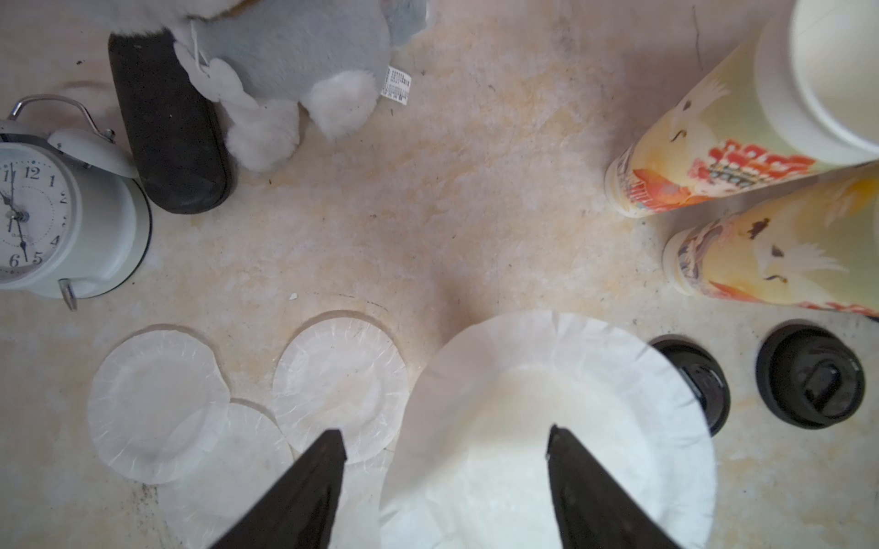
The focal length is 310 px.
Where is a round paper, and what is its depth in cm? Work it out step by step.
Location: (160, 391)
Opposite edges: (93, 377), (218, 433)
Span in pixels = √((218 − 93)² + (433 − 377)²) = 137 px
Physical span ≈ 11.6 cm
Distance = focal length × physical span ÷ span in pixels = 310 × 11.6 ÷ 137 = 26.2 cm
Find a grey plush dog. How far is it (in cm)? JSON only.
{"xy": [267, 56], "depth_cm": 19.5}
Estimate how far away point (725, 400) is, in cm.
27.4
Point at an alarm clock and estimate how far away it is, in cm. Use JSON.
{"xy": [84, 233], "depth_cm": 23.3}
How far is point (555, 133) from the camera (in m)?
0.301
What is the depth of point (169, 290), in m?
0.278
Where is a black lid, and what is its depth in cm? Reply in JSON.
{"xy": [700, 370], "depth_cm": 27.4}
